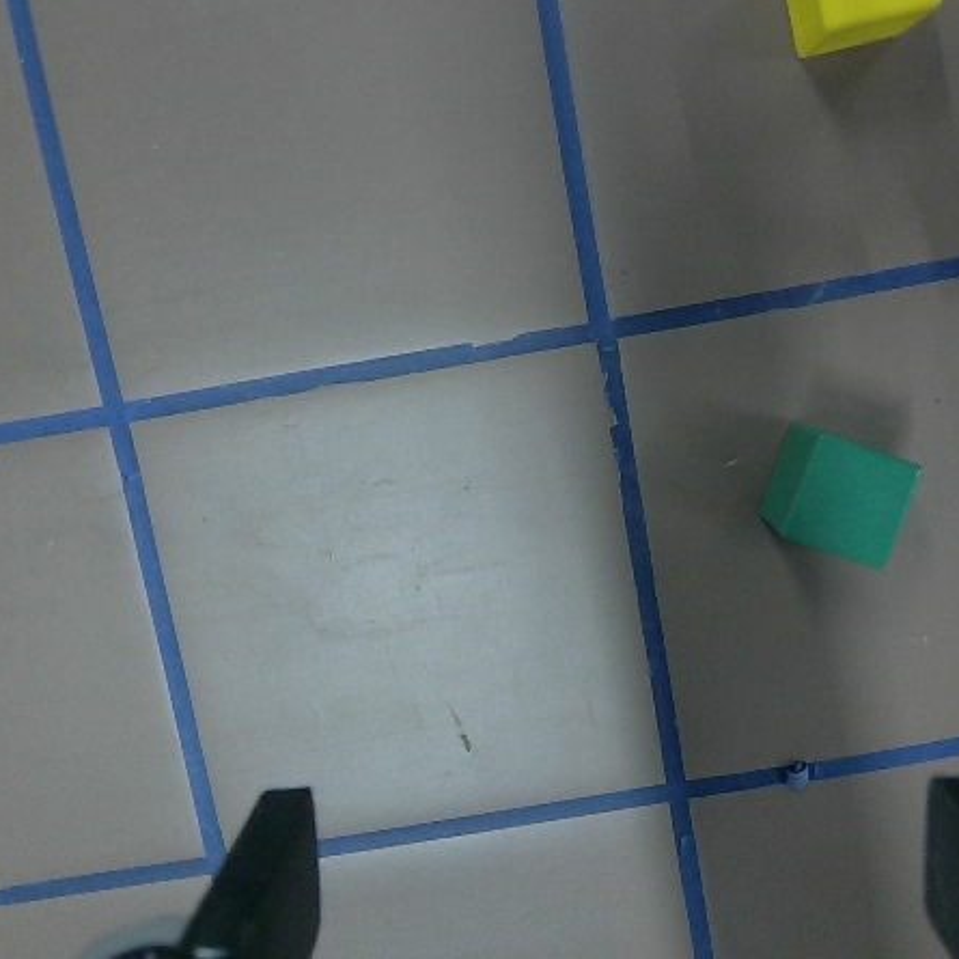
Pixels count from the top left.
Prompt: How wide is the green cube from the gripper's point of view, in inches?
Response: 2.4 inches

